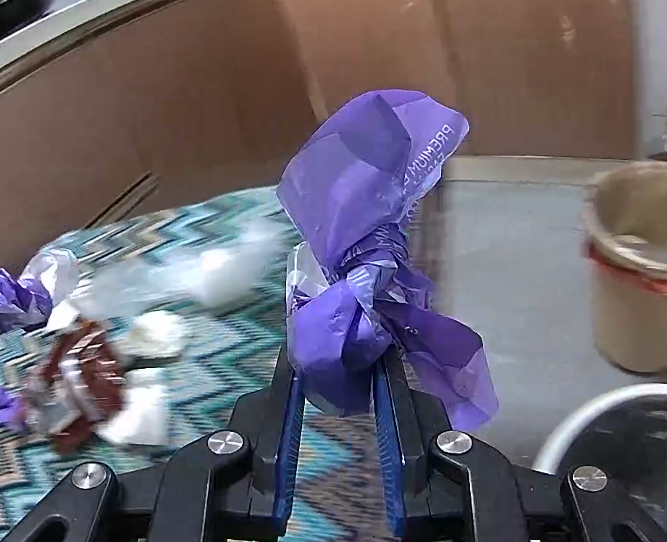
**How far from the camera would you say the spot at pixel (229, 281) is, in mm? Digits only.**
335

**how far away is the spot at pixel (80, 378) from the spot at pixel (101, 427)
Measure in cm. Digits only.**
3.9

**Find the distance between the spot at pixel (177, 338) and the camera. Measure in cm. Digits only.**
33.2

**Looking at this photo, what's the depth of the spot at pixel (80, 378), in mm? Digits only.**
286

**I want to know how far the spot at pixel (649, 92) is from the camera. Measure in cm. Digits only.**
66.0

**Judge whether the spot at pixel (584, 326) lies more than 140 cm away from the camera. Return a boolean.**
False

